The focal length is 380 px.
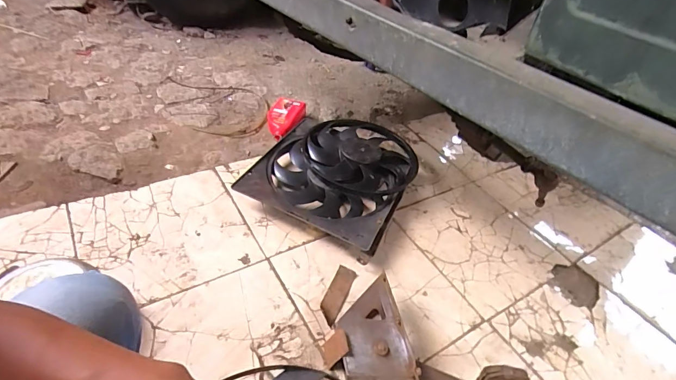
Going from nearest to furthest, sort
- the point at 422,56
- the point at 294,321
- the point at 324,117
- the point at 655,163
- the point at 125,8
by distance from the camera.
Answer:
the point at 655,163, the point at 422,56, the point at 294,321, the point at 324,117, the point at 125,8

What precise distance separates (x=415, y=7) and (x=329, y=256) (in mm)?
714

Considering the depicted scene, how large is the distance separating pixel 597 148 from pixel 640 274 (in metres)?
0.808

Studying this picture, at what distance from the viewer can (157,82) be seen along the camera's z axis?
1.381m

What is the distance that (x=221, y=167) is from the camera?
3.771 ft

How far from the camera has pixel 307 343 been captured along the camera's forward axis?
825 mm

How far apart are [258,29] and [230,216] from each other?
1.232 metres

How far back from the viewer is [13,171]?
3.084 feet

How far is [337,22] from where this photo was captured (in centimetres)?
79.6

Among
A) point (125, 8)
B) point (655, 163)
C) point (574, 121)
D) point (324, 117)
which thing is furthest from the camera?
point (125, 8)

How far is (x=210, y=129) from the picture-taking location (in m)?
1.279

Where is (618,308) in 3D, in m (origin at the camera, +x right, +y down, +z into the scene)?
(0.734, 0.312, 1.007)

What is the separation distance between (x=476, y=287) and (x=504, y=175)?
54.0cm

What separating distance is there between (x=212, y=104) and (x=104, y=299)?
3.757 ft

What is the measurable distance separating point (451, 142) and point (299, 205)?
29.35 inches

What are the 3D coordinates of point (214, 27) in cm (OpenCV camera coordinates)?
(-59.2, -77.8, 177.6)

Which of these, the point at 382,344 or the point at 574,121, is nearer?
the point at 574,121

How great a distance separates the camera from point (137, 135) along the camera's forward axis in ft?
3.737

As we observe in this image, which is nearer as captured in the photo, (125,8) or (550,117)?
(550,117)

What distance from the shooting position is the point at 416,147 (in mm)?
1436

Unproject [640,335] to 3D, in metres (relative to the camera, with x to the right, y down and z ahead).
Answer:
(0.750, 0.362, 0.957)

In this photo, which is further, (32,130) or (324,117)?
(324,117)

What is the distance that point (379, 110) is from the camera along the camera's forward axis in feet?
5.073
